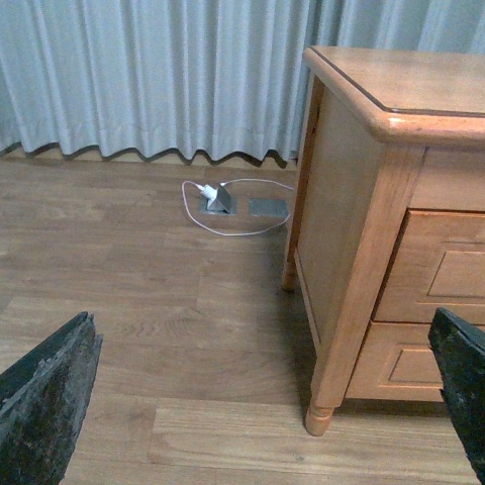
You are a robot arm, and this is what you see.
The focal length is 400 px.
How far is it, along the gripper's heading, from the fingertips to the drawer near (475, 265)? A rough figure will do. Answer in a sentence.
Projected onto the approach axis, the distance from the fingertips to the drawer near (475, 265) comes to 286 millimeters.

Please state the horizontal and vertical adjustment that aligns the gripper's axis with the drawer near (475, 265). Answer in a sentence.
In the tool frame, pointing the fingers straight at the drawer near (475, 265) calls for a shift of 267 millimeters right and 162 millimeters down.

